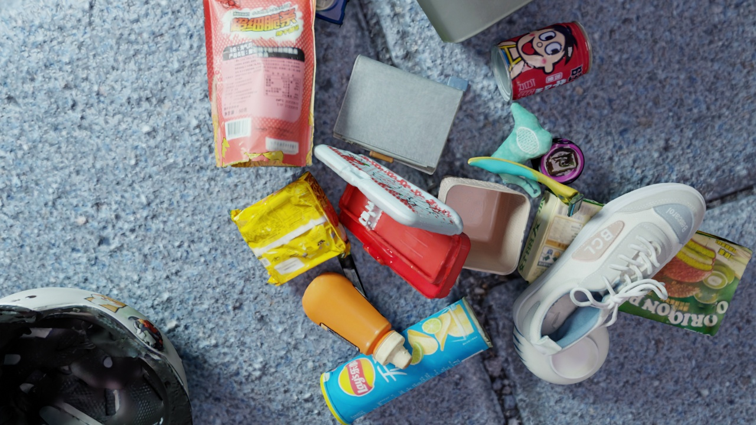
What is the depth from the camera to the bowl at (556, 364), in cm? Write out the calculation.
Edges: (515, 349), (608, 348)
Real span across the line of sight ≈ 11.6 cm
Span in pixels = √((608 - 515)² + (349 - 348)²) = 93 px
Focal length ≈ 540 px
Depth = focal length × real span / span in pixels = 540 × 11.6 / 93 = 67.4 cm
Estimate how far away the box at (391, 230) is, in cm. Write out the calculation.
Edges: (313, 151), (464, 262)
Real span across the line of sight ≈ 19.6 cm
Span in pixels = √((464 - 313)² + (262 - 151)²) = 187 px
Depth = focal length × real span / span in pixels = 540 × 19.6 / 187 = 56.6 cm
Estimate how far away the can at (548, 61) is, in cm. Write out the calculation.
Edges: (493, 75), (590, 43)
Real span across the line of sight ≈ 11.3 cm
Span in pixels = √((590 - 493)² + (75 - 43)²) = 102 px
Depth = focal length × real span / span in pixels = 540 × 11.3 / 102 = 59.8 cm
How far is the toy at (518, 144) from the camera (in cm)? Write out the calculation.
Edges: (533, 114), (506, 183)
Real span across the line of sight ≈ 8.6 cm
Span in pixels = √((533 - 506)² + (183 - 114)²) = 74 px
Depth = focal length × real span / span in pixels = 540 × 8.6 / 74 = 62.8 cm
